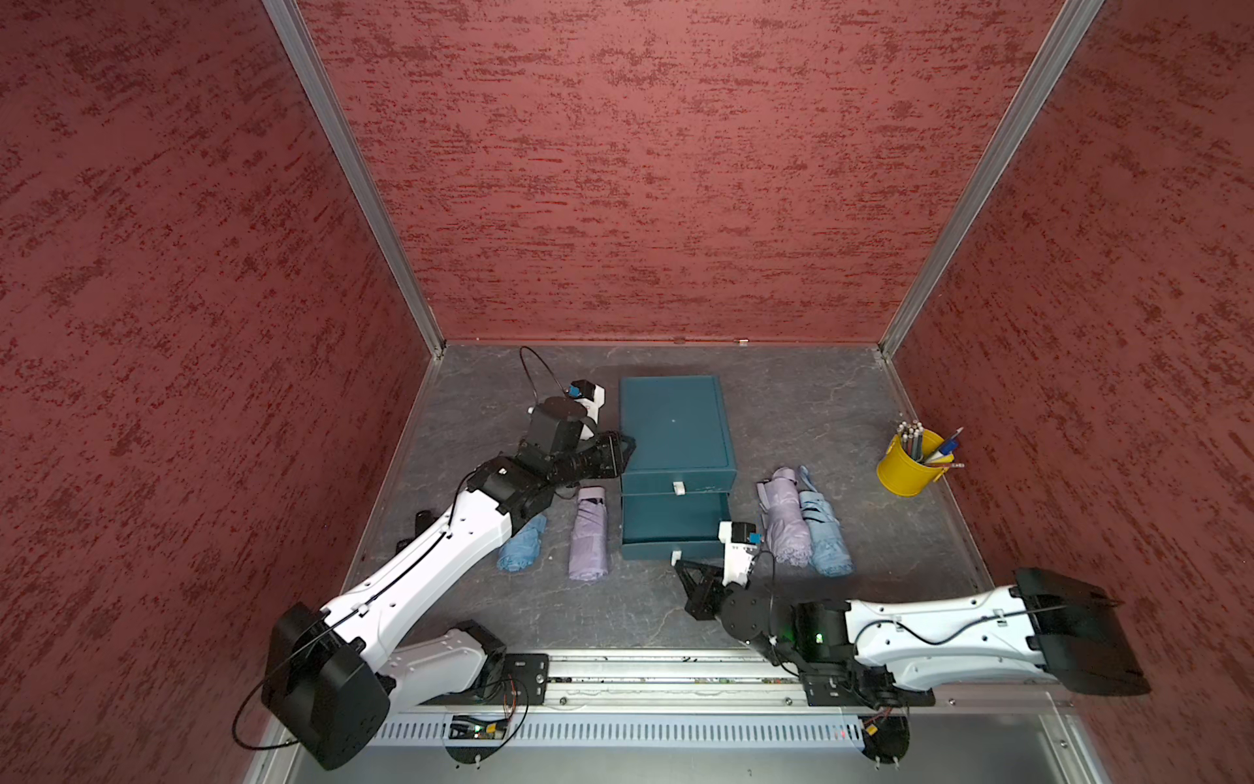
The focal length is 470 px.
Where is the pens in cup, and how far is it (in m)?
(912, 433), 0.855 m
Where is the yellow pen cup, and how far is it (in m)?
(903, 474), 0.921 m
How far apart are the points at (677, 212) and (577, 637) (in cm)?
82.5
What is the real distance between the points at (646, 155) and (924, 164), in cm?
53.4
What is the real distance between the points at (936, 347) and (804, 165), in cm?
52.8
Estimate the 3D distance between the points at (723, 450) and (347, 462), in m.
0.708
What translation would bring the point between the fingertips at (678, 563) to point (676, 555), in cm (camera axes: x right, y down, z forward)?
-0.1, -0.9, 1.3
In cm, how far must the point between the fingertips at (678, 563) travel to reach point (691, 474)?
14.3
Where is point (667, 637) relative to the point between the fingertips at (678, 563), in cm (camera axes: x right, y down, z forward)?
-1.4, 14.1, 4.3
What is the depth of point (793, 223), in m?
0.999
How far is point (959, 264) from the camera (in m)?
1.013
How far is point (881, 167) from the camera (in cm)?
91.3
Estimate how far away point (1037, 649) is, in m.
0.444
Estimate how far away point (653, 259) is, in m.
1.063
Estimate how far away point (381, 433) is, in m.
1.022
